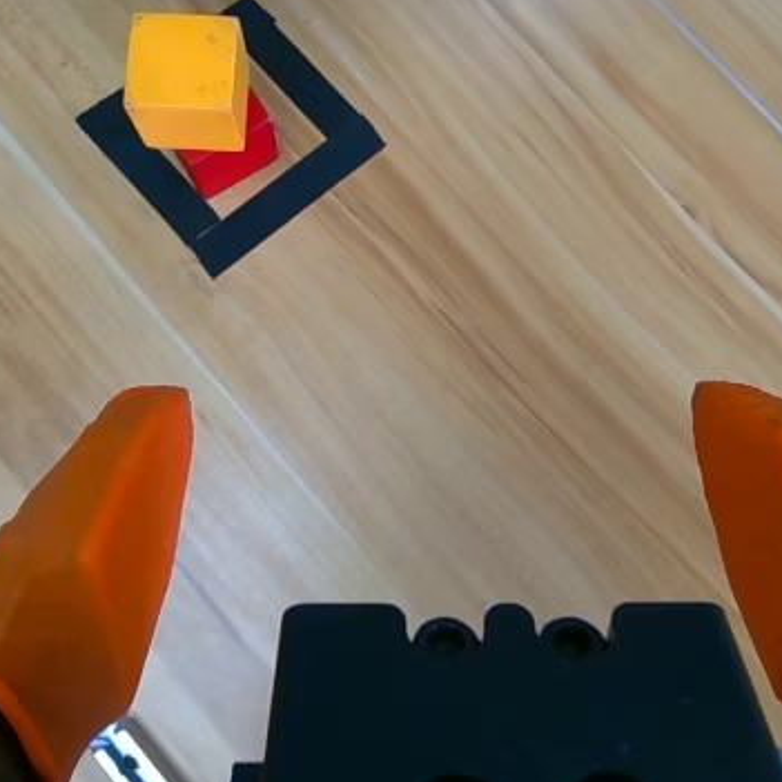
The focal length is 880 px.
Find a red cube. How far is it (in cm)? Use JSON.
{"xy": [219, 170], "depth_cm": 38.7}
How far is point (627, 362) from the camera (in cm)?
39.7
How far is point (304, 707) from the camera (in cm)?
7.3
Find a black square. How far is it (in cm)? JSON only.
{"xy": [219, 241], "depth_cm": 39.7}
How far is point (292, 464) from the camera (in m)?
0.380
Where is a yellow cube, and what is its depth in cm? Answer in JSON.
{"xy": [190, 67], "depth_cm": 32.7}
